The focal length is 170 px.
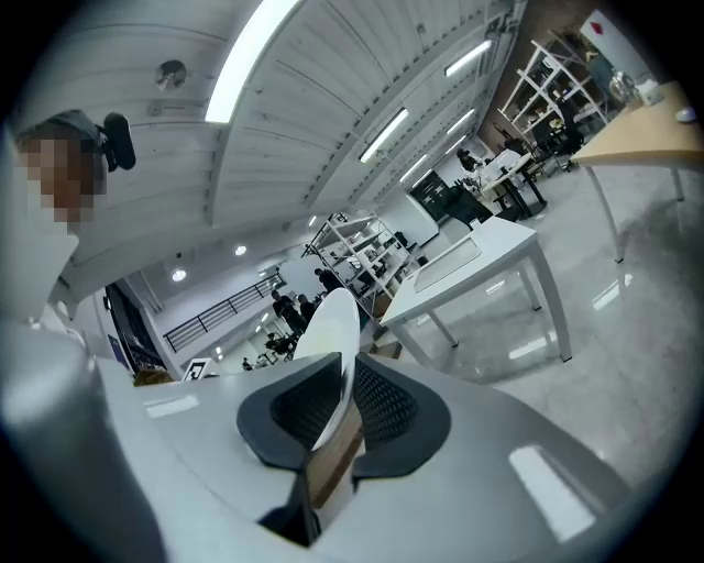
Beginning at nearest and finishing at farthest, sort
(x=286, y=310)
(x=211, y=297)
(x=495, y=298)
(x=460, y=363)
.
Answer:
(x=460, y=363)
(x=495, y=298)
(x=286, y=310)
(x=211, y=297)

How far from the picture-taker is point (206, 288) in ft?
16.499

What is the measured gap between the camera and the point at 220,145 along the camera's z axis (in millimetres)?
948

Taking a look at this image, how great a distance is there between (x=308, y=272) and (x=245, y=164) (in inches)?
244.92

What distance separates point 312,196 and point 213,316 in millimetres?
5684

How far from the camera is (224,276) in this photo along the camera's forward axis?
5708mm

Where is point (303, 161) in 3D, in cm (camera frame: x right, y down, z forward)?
(-67.1, -157.2, 196.1)

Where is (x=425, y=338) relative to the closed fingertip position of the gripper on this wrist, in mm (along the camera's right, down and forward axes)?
(713, 551, 1367)

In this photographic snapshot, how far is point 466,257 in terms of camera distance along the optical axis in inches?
23.12

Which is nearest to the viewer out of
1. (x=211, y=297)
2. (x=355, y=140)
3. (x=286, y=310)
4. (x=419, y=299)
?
(x=419, y=299)

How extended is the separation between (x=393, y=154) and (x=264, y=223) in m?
3.141

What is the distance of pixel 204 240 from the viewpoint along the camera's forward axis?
1510mm

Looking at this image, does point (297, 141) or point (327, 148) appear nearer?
point (297, 141)

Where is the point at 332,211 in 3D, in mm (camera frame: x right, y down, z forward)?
(-430, -1427, 3537)

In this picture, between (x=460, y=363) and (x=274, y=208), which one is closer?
(x=460, y=363)

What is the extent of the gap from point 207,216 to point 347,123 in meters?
2.118

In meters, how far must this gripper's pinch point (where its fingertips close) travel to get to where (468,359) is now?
1.214

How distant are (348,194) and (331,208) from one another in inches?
31.03

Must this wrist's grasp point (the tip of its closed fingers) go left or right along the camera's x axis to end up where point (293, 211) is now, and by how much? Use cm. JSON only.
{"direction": "left", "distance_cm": 98.2}

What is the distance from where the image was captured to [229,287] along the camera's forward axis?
18.744 ft

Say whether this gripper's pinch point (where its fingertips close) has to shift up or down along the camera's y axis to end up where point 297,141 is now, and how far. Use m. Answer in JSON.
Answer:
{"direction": "up", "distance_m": 1.653}

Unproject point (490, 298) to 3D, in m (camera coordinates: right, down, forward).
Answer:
(1.188, 0.197, 1.183)

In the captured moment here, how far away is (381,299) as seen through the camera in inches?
90.71

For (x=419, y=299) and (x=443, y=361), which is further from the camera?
(x=443, y=361)

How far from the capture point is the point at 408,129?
2.730 meters

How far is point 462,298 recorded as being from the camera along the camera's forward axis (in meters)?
1.532

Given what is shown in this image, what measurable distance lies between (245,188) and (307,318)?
7.953 feet
